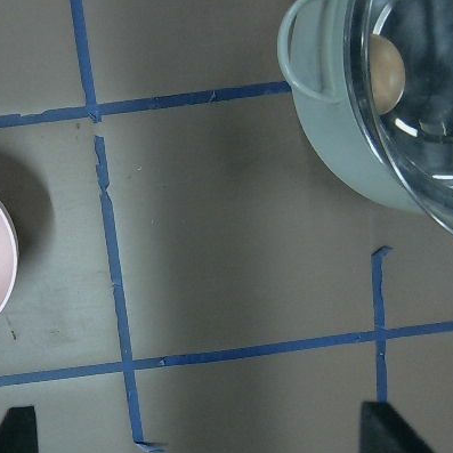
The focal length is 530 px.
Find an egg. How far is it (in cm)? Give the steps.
Pixel: (385, 58)
Opposite edges: (384, 38), (390, 111)
Span in pixels = sqrt((390 - 384)^2 + (111 - 38)^2) = 73 px
Actual span: about 5.2 cm
Depth = focal length * actual span / span in pixels = 530 * 5.2 / 73 = 37.8 cm
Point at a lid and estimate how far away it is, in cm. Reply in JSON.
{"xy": [430, 21], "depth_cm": 41.1}
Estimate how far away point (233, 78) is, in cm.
45.3
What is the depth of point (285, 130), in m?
0.462
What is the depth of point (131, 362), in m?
0.499
